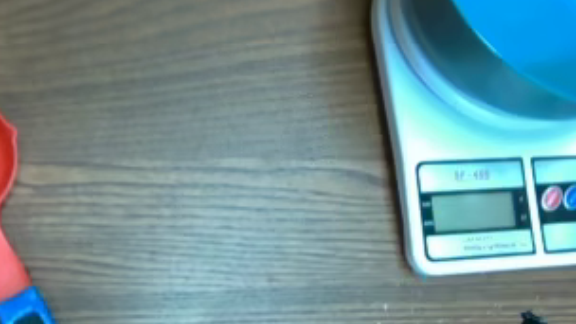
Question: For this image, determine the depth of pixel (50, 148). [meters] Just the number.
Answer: 0.323

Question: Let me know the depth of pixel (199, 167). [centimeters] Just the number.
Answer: 34.3

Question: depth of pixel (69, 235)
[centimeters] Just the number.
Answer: 31.4

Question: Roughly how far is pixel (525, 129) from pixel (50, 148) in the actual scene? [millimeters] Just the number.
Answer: 271

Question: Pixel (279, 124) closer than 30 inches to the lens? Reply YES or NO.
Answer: YES

